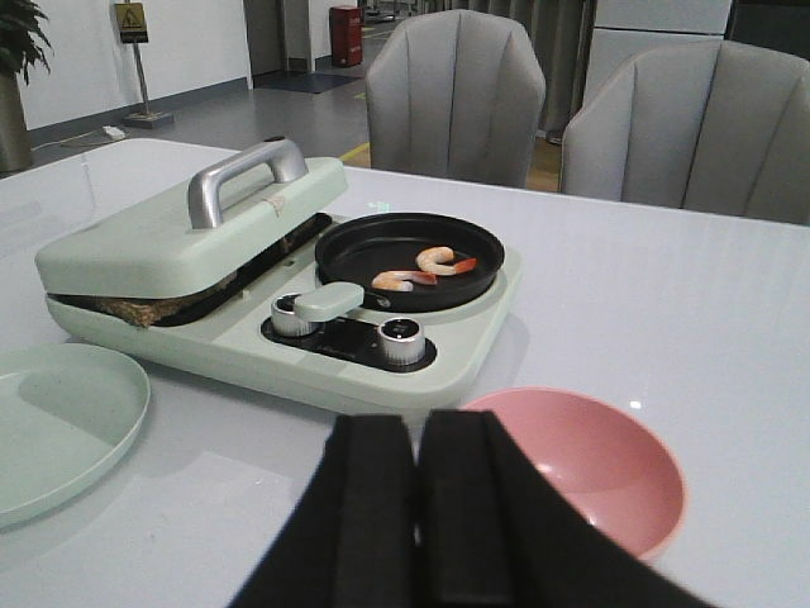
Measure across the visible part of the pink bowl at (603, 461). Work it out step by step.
Real span ≈ 12.5 cm
Edges: (520, 387), (677, 528)
Span in pixels = √((677 - 520)² + (528 - 387)²) = 211 px
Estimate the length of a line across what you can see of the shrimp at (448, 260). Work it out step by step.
Real span ≈ 5.3 cm
Edges: (417, 260), (476, 260)
Span in pixels = 476 - 417 = 59 px
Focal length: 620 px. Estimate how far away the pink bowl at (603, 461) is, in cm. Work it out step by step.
Depth = focal length × real span / span in pixels = 620 × 12.5 / 211 = 36.7 cm
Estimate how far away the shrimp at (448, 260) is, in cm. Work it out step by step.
Depth = focal length × real span / span in pixels = 620 × 5.3 / 59 = 55.7 cm
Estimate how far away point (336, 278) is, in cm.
49.8
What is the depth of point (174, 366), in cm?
47.6
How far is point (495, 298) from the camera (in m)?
0.500
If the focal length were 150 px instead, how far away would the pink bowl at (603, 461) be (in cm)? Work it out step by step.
Depth = focal length × real span / span in pixels = 150 × 12.5 / 211 = 8.9 cm
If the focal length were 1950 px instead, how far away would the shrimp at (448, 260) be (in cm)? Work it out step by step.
Depth = focal length × real span / span in pixels = 1950 × 5.3 / 59 = 175.2 cm
